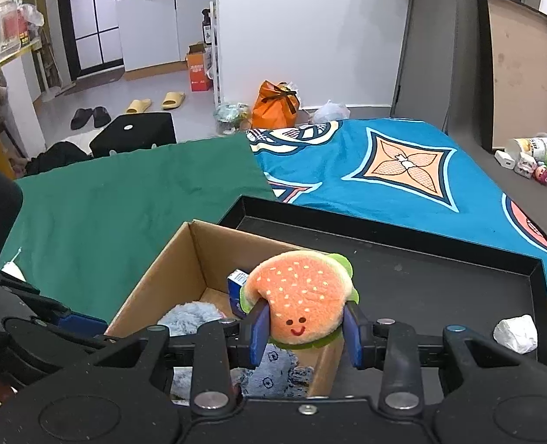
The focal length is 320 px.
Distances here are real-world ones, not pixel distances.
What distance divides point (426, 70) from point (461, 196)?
3.803 ft

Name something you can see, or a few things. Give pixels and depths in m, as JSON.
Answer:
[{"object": "blue patterned cloth", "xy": [386, 172], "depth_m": 0.517}, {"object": "black tray", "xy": [429, 286], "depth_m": 0.339}, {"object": "orange hamburger plush", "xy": [301, 297], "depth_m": 0.132}, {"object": "white crumpled wad", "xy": [516, 333], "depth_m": 0.250}, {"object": "open cardboard box", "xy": [177, 264], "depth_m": 0.287}]

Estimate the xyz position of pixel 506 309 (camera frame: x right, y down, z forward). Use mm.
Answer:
(271, 104, 300)

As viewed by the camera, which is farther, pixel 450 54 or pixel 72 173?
pixel 450 54

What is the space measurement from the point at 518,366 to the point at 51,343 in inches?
6.62

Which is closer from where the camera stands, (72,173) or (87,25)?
(72,173)

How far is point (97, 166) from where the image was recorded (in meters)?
0.563

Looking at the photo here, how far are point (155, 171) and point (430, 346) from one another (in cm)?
54.4

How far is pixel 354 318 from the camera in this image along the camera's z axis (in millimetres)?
109

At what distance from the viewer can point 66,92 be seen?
2.422 m

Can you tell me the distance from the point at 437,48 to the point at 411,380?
1.541 meters

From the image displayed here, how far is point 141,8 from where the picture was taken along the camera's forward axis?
1.998m

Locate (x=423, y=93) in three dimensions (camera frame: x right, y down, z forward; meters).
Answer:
(0.712, -0.631, 1.368)

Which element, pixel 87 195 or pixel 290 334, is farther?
pixel 87 195

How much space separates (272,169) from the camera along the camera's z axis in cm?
52.6

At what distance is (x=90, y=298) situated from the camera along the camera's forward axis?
35.6 cm

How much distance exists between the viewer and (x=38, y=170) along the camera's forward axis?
3.407ft

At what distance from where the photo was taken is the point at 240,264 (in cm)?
30.3
